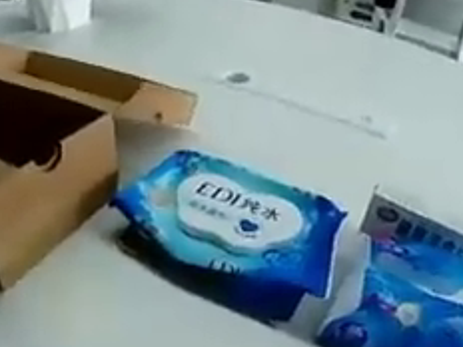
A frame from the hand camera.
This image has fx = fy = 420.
**Question:** Suppose a toy car drives from the blue wipe pack at (408, 318) straight to the photo's left side. Does it have to cross the middle of the photo?
**Answer:** yes

**Question:** When the wrist drifts left in the image from above the blue wipe pack at (408, 318), is it going away from or toward the smaller blue tissue pack at (240, 236)?
**Answer:** toward

